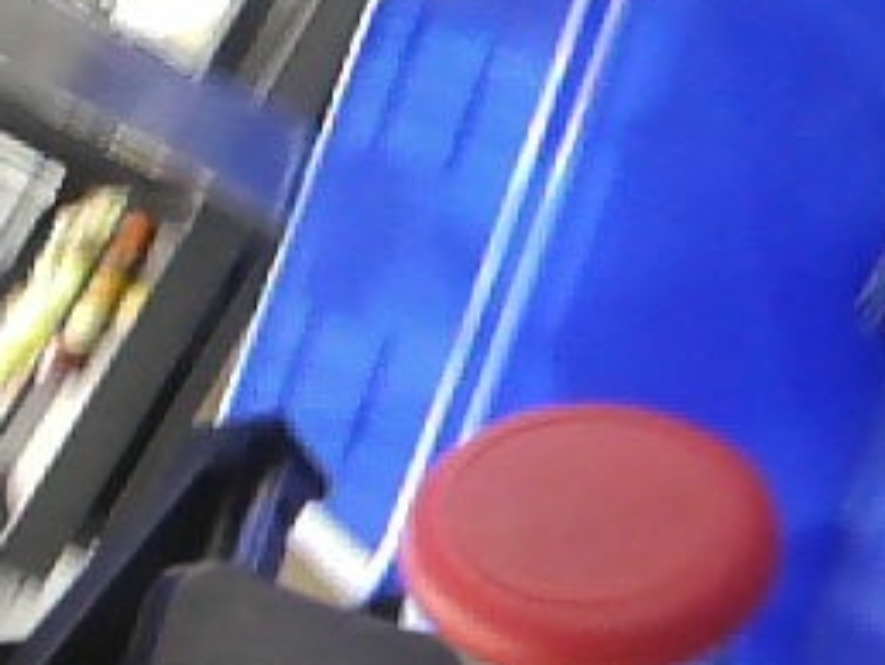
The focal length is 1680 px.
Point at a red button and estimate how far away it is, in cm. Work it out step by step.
Location: (588, 543)
Endpoints: (417, 504), (769, 583)
Apparent span = sqrt((769 - 417)**2 + (583 - 504)**2) = 361 px
Physical span ~ 3.5 cm
Distance from the camera = focal length * physical span / apparent span = 1680 * 3.5 / 361 = 16.3 cm
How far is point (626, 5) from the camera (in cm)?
62.6
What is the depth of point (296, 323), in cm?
104.9
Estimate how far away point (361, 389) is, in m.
1.060
